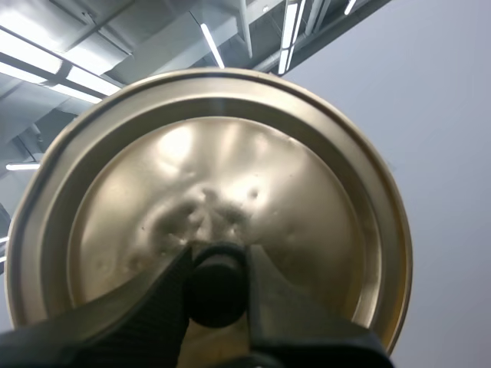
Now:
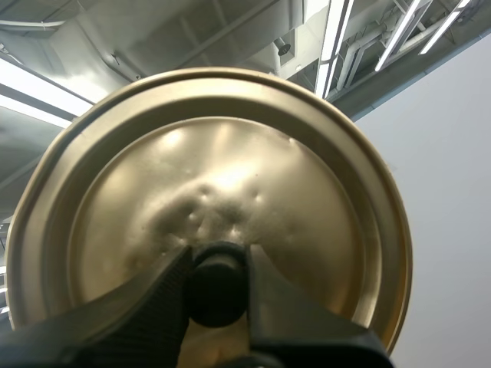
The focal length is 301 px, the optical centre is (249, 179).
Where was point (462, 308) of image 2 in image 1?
[418, 244]
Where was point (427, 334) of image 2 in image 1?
hidden
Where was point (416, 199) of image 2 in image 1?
[380, 145]
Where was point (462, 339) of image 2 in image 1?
[416, 271]
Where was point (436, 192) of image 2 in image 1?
[399, 138]
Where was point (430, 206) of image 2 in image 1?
[393, 152]
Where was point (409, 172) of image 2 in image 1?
[375, 119]
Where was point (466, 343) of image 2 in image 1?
[418, 274]
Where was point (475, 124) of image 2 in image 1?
[439, 68]
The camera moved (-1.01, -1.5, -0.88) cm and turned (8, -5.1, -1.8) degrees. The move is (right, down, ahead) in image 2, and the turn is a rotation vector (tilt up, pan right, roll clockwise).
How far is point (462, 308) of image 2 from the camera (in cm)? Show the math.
Match in image 1: (418, 244)
Lens distortion: small
Without the rotation = (418, 244) rotated by (-8, 5.1, 1.8) degrees = (461, 301)
Shift in y = 301 - 308 = -7 px, too small to triangulate
Estimated depth ≈ 48.7 cm
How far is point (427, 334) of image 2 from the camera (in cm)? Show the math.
Match in image 1: hidden, so can't triangulate
Estimated depth ≈ 50.0 cm
